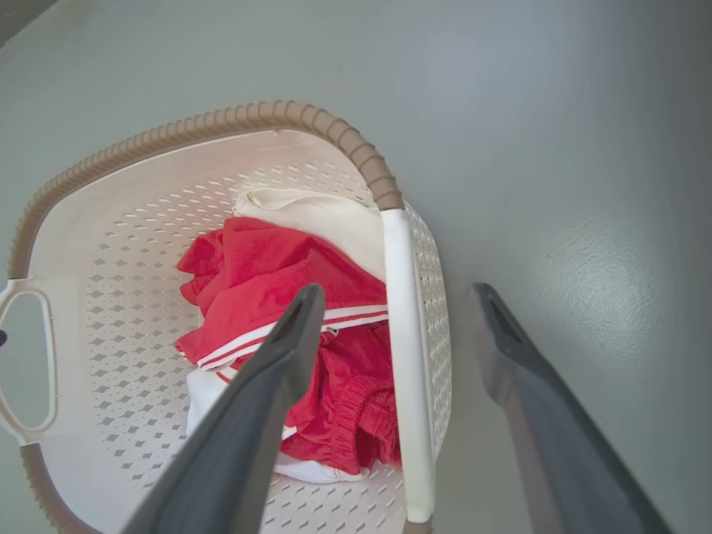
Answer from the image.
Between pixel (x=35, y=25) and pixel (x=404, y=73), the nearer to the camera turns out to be pixel (x=404, y=73).
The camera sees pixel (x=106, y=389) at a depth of twenty-seven centimetres.
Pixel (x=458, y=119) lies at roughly twenty-six centimetres from the camera.
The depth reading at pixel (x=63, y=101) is fifty-three centimetres.
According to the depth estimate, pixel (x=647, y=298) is twenty centimetres from the camera.
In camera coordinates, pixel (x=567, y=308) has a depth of twenty-two centimetres.
